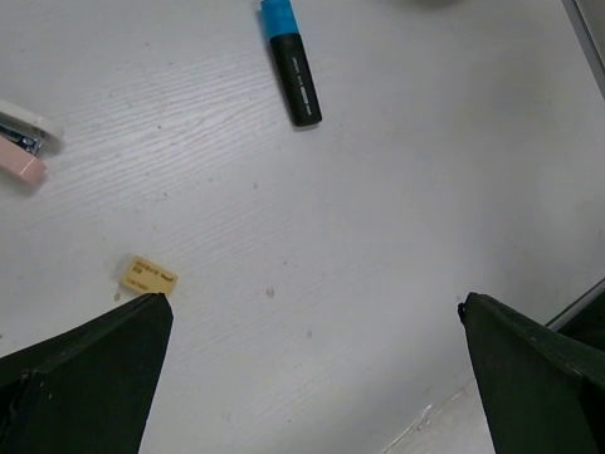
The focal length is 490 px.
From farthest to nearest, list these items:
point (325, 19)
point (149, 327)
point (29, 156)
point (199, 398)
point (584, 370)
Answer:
point (325, 19)
point (199, 398)
point (29, 156)
point (149, 327)
point (584, 370)

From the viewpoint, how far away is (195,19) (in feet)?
1.298

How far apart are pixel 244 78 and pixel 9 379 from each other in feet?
1.142

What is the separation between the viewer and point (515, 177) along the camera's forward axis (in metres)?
0.490

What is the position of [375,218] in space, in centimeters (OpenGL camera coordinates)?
(6.3, 0.7, -42.4)

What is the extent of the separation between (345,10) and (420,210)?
192mm

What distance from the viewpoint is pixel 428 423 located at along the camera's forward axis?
40.6 centimetres

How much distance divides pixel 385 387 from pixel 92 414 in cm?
33.0

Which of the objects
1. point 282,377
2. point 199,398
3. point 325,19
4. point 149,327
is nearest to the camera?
point 149,327

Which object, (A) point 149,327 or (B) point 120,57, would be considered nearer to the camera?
(A) point 149,327

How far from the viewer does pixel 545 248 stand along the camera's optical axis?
1.607 ft

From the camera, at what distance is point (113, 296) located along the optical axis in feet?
1.117

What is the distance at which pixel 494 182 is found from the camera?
0.480m

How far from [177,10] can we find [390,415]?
1.195 feet

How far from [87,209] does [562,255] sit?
448 mm

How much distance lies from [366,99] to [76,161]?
241 mm

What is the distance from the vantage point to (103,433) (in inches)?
4.33

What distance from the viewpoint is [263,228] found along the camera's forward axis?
386mm

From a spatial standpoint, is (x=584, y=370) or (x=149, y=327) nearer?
(x=584, y=370)

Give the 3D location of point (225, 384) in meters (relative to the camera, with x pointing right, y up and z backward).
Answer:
(-0.055, -0.114, -0.356)

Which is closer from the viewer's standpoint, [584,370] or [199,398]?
[584,370]

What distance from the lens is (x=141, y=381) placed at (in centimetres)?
13.0

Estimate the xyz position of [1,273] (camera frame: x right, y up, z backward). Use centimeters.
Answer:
(-18.9, -3.0, -32.0)
